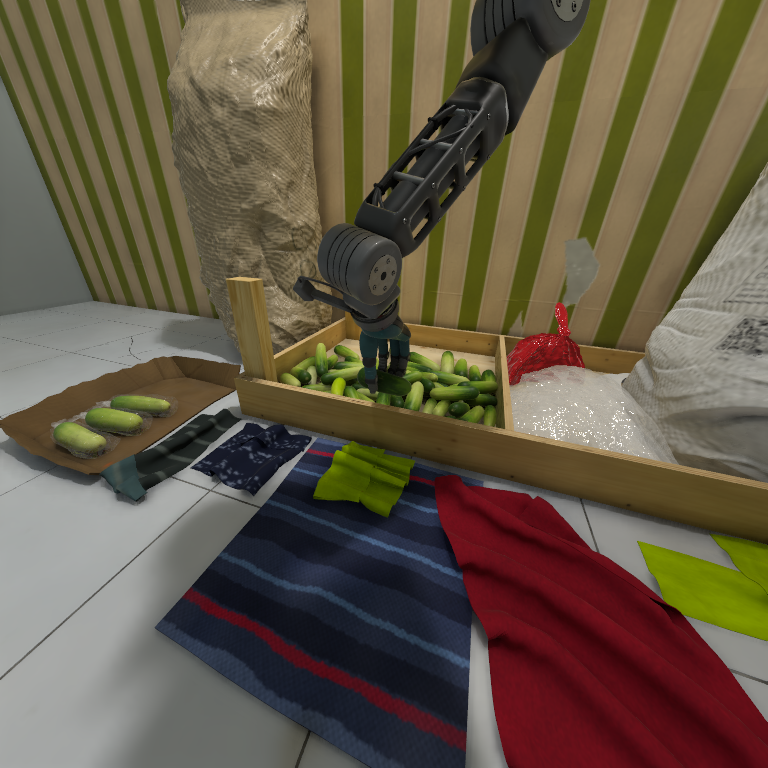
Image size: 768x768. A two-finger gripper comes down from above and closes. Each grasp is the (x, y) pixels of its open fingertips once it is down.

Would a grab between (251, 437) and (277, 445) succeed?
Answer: Yes

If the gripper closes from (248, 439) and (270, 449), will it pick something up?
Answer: Yes

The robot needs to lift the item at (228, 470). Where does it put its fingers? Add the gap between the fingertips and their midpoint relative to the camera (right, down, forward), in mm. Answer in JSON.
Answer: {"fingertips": [[246, 438], [275, 448]], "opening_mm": 77, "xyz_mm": [-249, 120, 590]}

